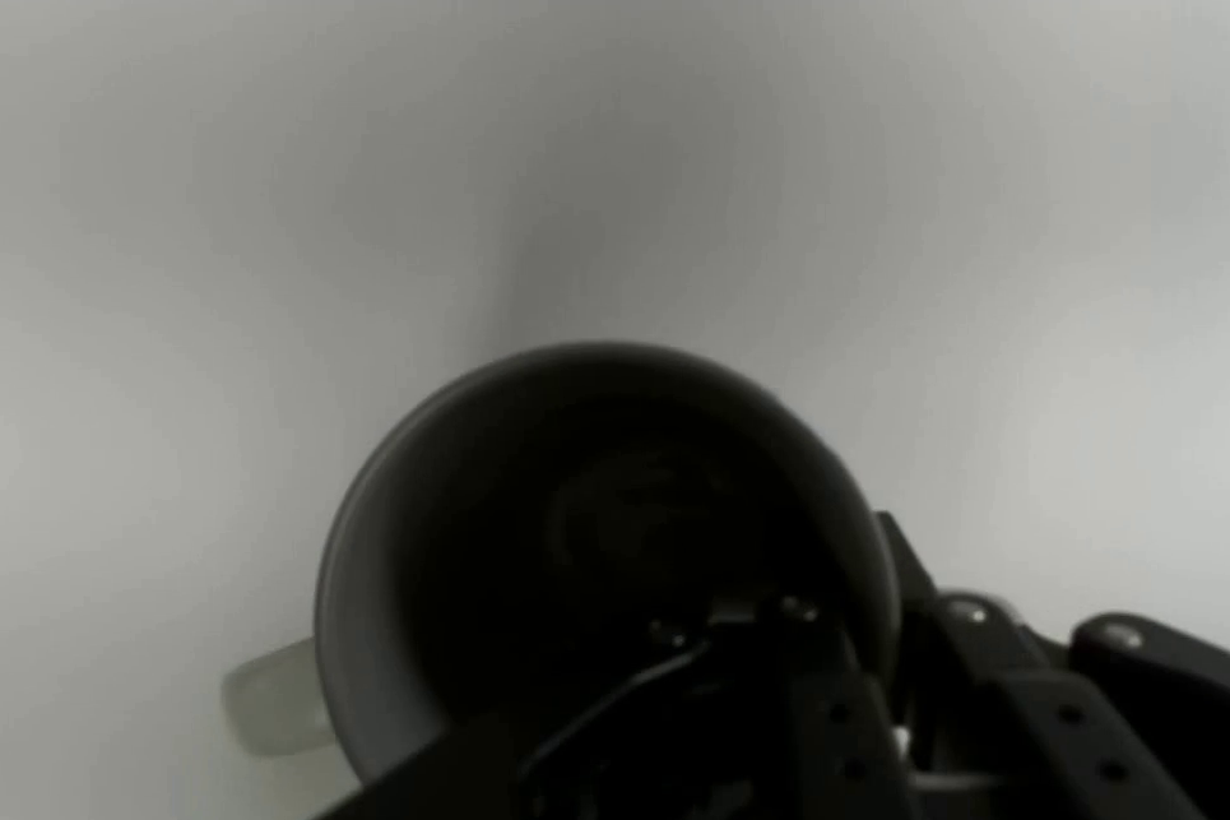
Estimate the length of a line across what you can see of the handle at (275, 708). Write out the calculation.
True size ~ 2.8 cm
Opposite edges: (264, 655), (286, 753)
Size in the image = sqrt((286 - 264)**2 + (753 - 655)**2) = 100 px
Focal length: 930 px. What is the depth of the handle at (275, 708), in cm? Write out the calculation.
Depth = focal length * true size / size in the image = 930 * 2.8 / 100 = 26.0 cm
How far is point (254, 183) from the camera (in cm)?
26.6
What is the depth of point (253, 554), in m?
0.27
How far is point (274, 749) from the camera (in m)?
0.26
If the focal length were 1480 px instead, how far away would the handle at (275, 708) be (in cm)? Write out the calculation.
Depth = focal length * true size / size in the image = 1480 * 2.8 / 100 = 41.4 cm
